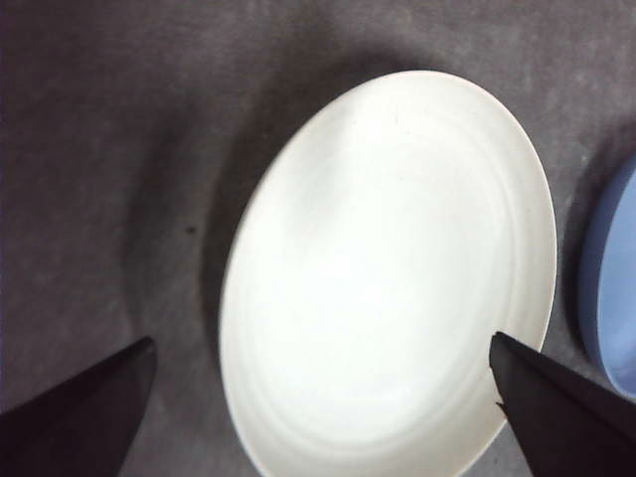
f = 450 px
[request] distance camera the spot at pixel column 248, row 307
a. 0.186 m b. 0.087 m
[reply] a
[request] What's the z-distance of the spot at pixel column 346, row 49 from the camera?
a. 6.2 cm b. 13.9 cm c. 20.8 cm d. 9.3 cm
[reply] c
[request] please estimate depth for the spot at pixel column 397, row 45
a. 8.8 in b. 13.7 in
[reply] a
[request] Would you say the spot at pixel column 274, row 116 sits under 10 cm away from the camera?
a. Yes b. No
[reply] b
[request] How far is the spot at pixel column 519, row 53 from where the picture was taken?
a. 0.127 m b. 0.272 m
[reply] b
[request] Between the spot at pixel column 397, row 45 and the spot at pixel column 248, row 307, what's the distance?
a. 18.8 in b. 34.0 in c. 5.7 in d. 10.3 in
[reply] c
